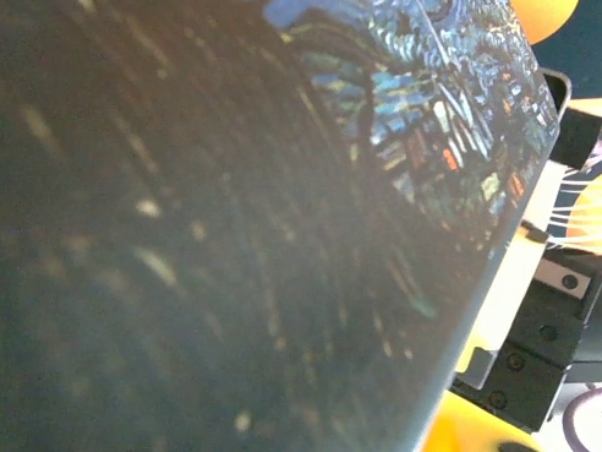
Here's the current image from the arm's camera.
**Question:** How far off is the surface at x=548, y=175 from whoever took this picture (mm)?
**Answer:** 196 mm.

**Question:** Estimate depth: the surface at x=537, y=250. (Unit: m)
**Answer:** 0.132 m.

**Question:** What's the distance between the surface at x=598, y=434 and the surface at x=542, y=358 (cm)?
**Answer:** 15.1 cm.

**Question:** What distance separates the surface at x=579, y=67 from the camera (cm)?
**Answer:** 60.1 cm.

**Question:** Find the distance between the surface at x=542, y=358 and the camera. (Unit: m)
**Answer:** 0.178 m.

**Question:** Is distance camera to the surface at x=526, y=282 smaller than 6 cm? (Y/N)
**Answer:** N.

